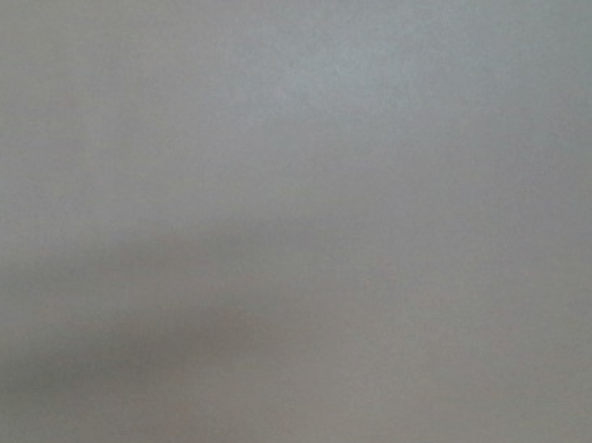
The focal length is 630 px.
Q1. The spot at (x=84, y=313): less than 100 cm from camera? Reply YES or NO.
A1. YES.

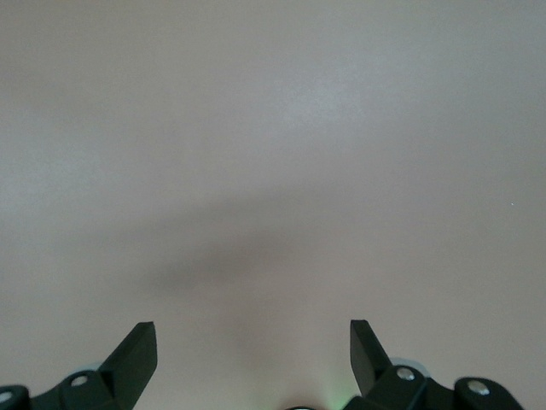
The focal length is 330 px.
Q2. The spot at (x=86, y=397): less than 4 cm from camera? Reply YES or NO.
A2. NO.

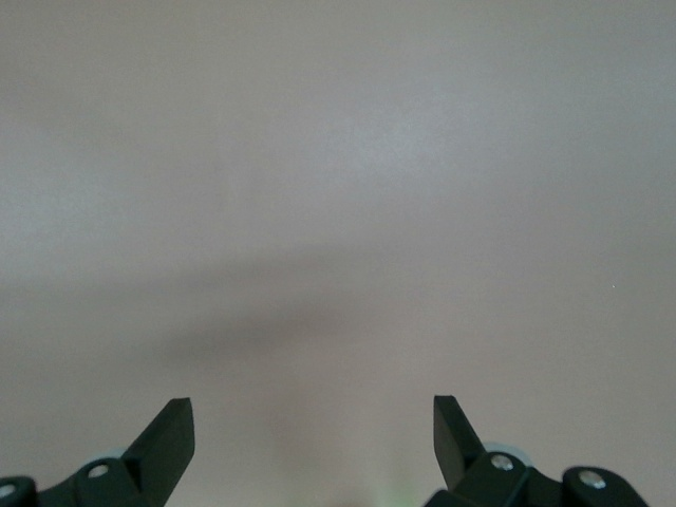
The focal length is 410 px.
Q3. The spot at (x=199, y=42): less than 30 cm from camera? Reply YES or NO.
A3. NO.

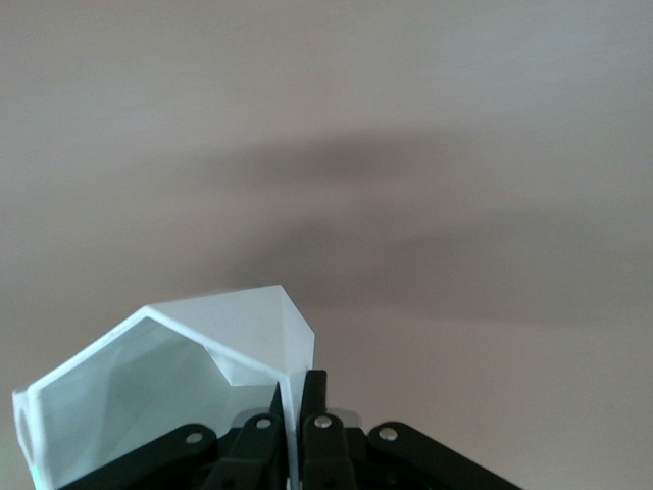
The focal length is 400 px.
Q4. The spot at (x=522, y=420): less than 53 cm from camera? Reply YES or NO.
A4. YES.

